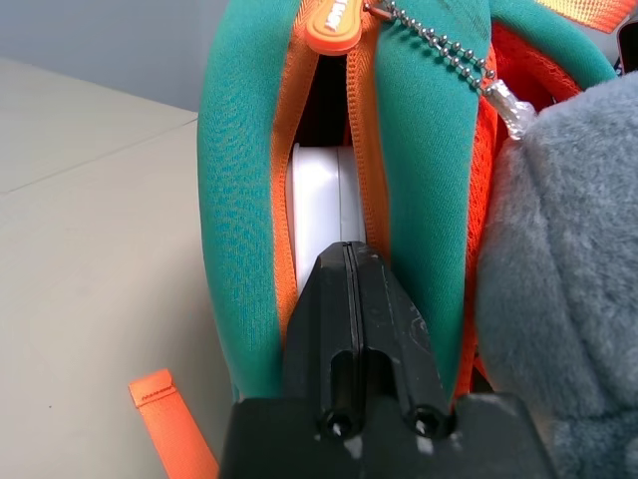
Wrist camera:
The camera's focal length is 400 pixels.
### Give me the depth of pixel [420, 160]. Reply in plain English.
The camera sees pixel [420, 160] at a depth of 10 centimeters.

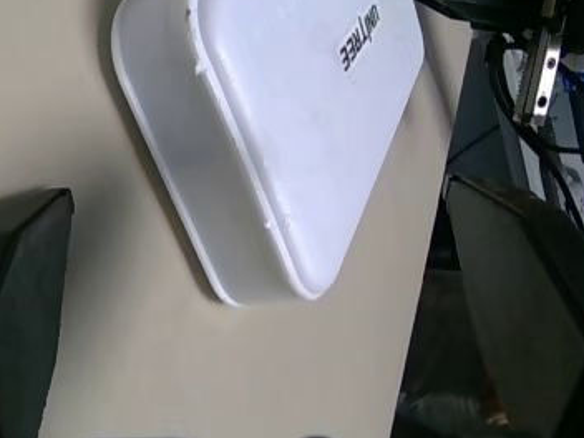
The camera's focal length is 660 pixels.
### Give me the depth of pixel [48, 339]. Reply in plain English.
The camera sees pixel [48, 339] at a depth of 11 centimeters.

